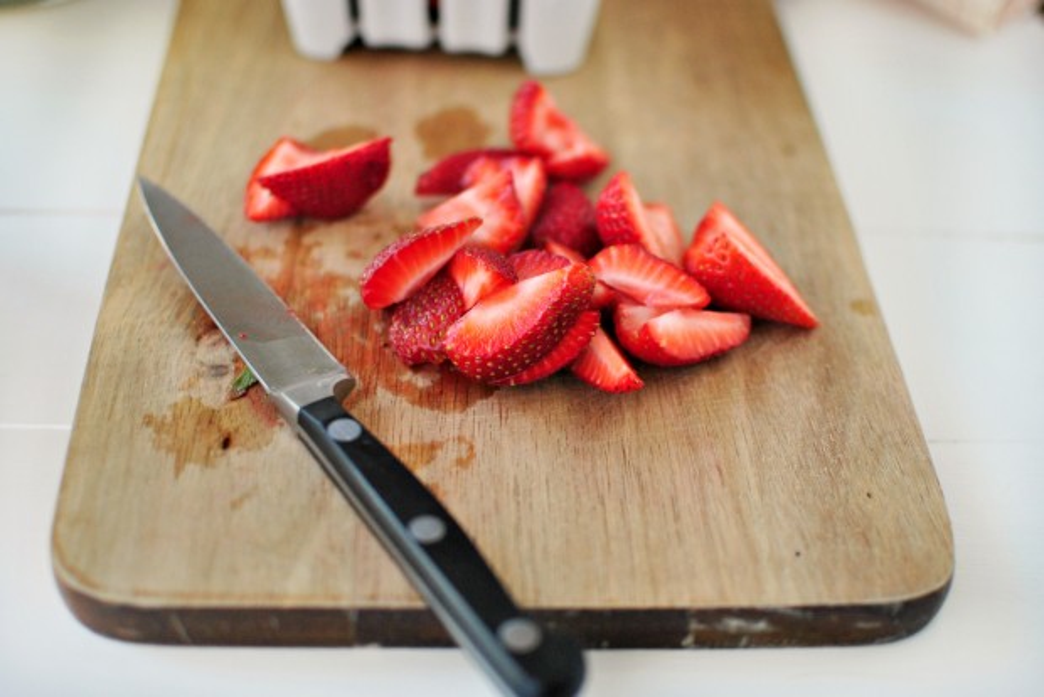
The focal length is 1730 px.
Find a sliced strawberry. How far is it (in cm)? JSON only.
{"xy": [519, 324], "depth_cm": 39.3}
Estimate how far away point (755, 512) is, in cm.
39.1
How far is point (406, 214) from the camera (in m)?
0.465
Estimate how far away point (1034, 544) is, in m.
0.408
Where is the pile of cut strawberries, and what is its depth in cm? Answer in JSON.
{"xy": [539, 258], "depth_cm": 41.4}
